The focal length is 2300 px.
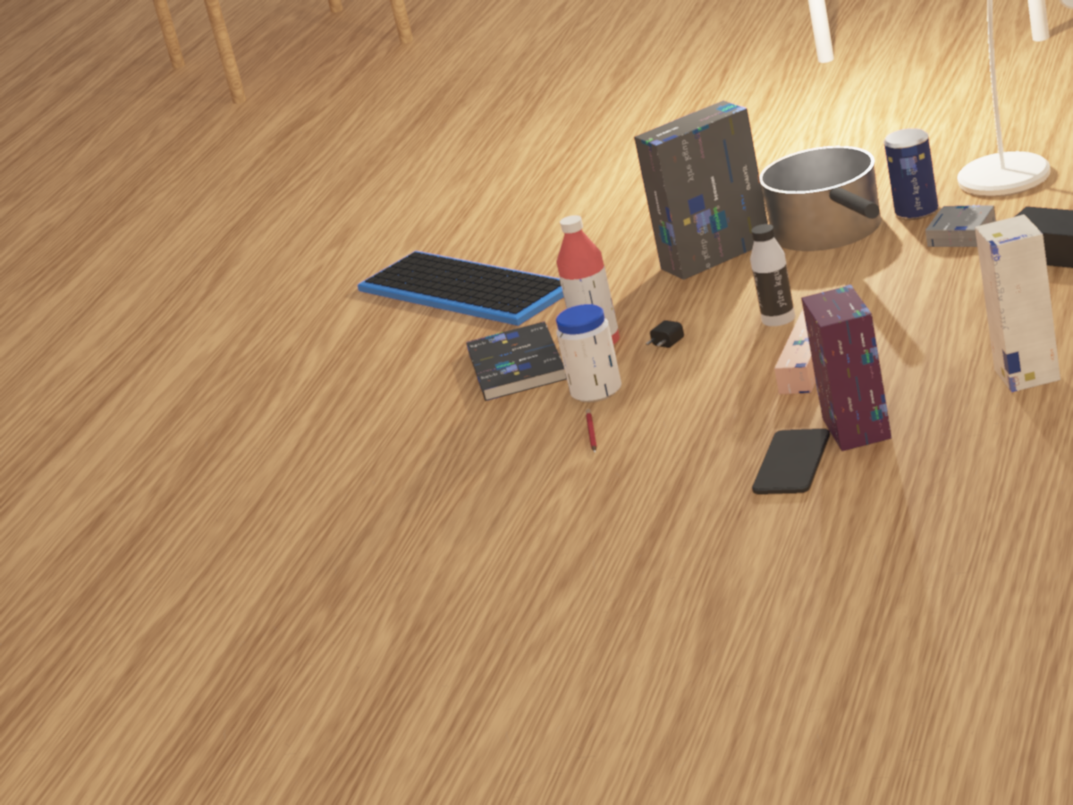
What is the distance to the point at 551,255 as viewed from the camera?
11.707ft

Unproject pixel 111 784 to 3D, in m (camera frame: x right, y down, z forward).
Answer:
(-0.464, 0.417, 2.504)

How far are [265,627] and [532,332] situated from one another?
28.87 inches

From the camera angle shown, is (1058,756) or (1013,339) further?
(1013,339)

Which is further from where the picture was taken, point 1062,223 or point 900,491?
point 1062,223

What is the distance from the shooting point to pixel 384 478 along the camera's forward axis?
3.016 metres

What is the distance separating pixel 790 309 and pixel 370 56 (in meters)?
1.779

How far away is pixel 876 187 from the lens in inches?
133.52

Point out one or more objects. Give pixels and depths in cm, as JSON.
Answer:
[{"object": "pot", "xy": [824, 207], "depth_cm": 333.5}, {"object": "can", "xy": [911, 173], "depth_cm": 335.8}]

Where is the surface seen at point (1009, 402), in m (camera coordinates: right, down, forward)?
(0.586, 0.001, 2.839)

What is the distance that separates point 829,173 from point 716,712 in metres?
1.312

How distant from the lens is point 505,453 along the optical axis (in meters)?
3.007

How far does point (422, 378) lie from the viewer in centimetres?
326.5

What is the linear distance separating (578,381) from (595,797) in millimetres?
881

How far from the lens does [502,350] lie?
3.252 m

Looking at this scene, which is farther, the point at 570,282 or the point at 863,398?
the point at 570,282

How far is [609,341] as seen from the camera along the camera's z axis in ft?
10.043

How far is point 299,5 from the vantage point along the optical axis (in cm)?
516.7
